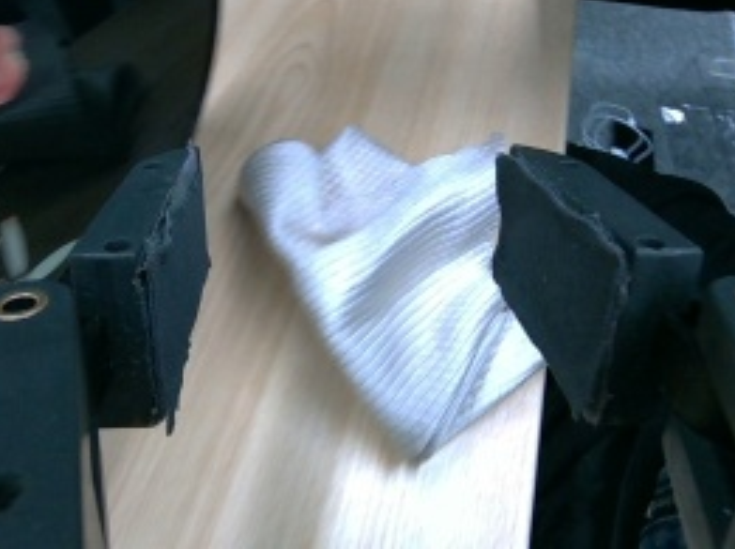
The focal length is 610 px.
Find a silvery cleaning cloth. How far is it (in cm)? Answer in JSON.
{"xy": [381, 223], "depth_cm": 18.7}
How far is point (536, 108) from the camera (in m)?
0.263
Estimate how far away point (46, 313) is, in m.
0.070
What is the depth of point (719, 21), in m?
1.381
